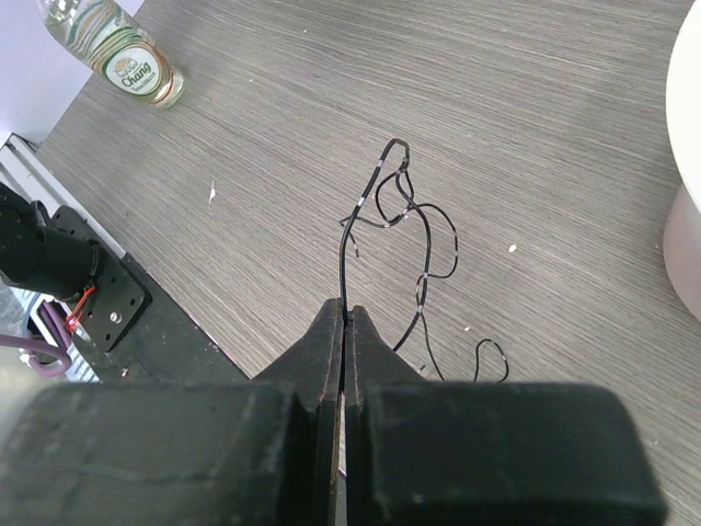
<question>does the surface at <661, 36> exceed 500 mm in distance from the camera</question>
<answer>nope</answer>
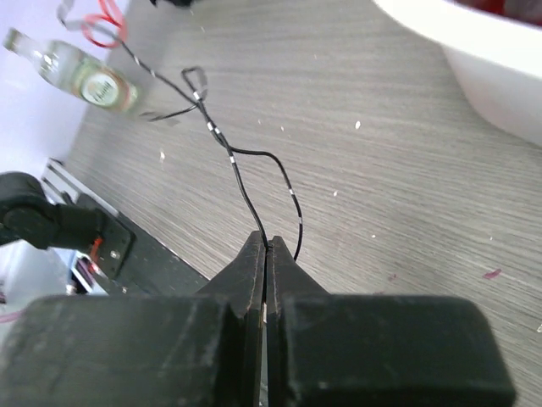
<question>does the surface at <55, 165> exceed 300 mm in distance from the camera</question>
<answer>yep</answer>
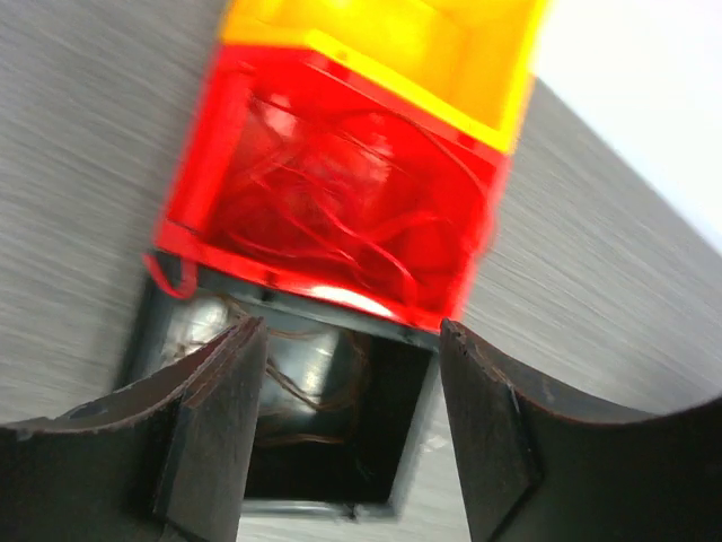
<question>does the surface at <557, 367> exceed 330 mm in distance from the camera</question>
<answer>yep</answer>
